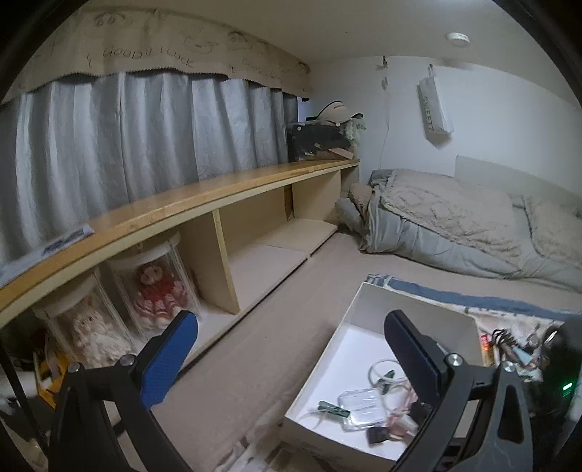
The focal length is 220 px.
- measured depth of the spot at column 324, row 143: 101 cm.
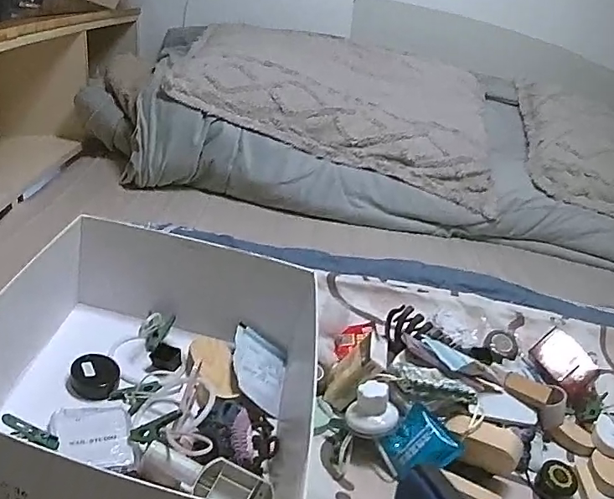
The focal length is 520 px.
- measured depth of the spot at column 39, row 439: 35 cm.
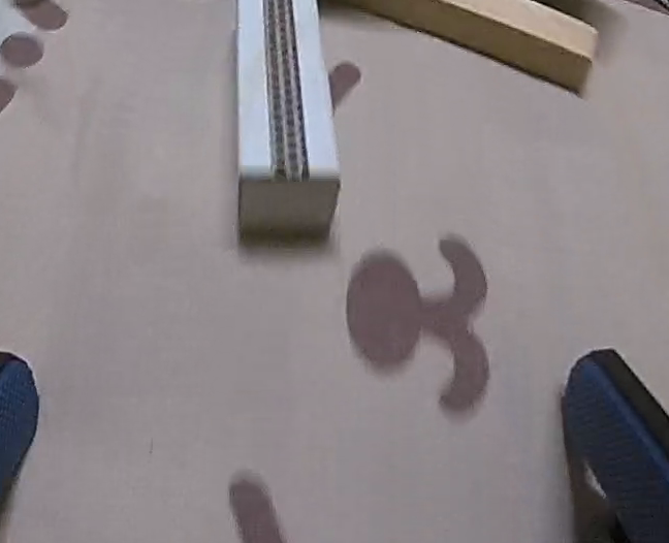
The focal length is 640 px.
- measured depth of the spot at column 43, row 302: 12 cm.
